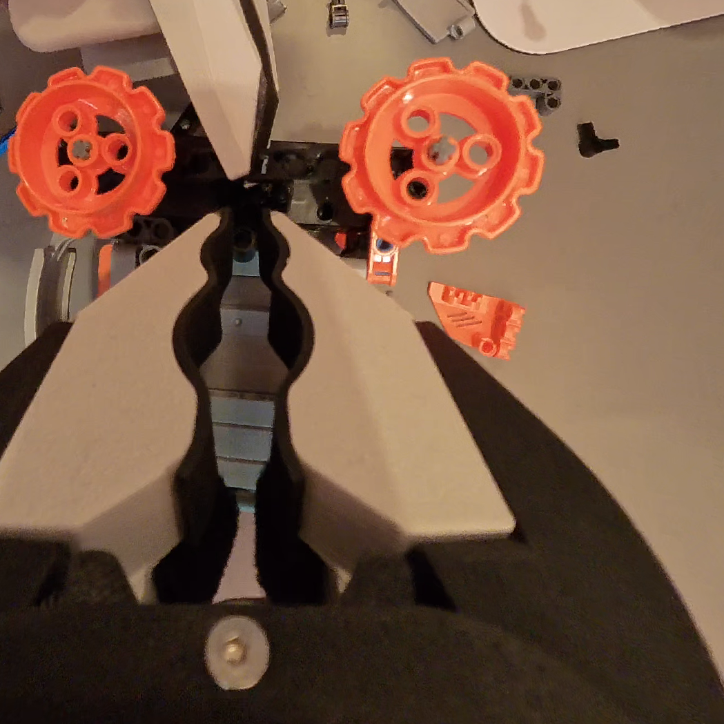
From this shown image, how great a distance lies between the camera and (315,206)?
138 millimetres

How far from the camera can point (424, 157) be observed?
113 millimetres

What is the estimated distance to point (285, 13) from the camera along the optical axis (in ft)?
0.79

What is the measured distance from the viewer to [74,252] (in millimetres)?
144

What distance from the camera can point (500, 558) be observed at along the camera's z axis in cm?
7.0

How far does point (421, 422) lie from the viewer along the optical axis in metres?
0.08

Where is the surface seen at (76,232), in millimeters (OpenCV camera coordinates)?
(-68, -30, 118)

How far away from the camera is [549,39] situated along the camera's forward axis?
26.1cm

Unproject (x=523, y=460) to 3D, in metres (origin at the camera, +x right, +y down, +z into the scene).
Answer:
(0.019, 0.012, 0.081)

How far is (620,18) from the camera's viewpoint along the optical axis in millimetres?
266

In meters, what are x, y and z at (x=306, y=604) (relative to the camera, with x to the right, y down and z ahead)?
(-0.027, 0.096, 0.246)

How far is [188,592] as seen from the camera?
24.2cm
